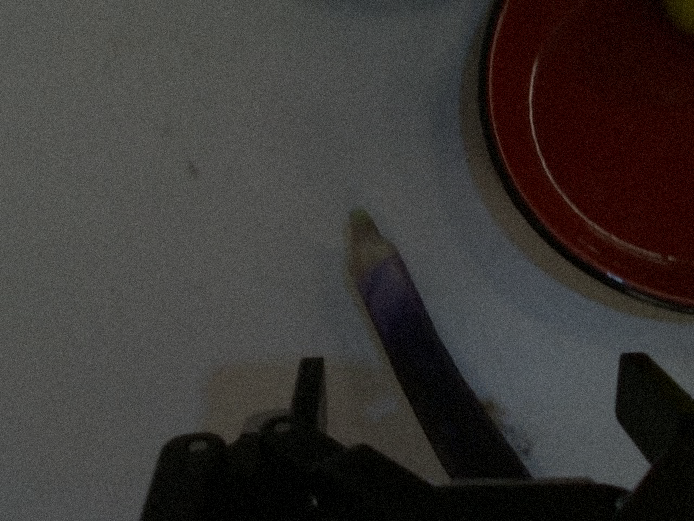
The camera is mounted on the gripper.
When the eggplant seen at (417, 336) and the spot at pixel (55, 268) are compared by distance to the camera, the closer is the eggplant seen at (417, 336).
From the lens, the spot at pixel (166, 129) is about 40.4 cm away.
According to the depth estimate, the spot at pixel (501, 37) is 35.5 cm from the camera.
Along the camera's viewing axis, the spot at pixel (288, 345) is 37.3 cm out.
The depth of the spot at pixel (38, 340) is 39.0 cm.
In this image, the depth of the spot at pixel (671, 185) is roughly 36.1 cm.
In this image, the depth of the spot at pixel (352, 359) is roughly 36.8 cm.
